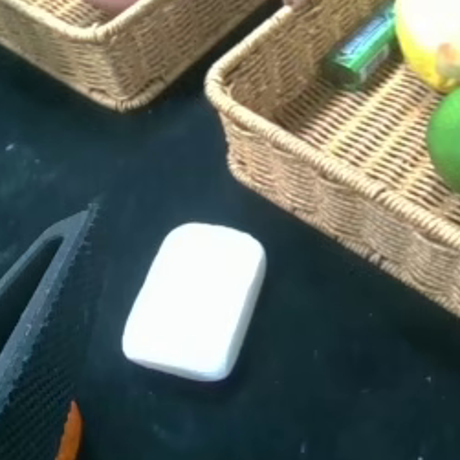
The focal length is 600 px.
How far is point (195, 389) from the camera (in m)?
0.315
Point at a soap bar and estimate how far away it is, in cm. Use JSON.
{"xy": [204, 279], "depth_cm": 32.6}
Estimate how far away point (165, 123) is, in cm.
42.2
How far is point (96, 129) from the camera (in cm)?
42.7
